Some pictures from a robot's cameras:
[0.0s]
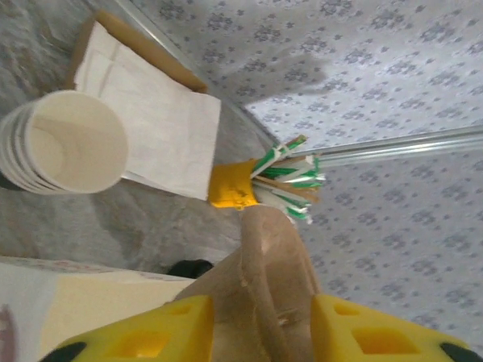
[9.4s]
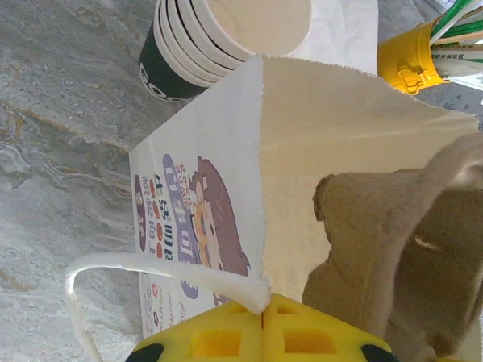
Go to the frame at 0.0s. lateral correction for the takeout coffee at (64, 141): left by 217 mm
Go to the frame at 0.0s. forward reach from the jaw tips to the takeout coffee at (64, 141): 266 mm
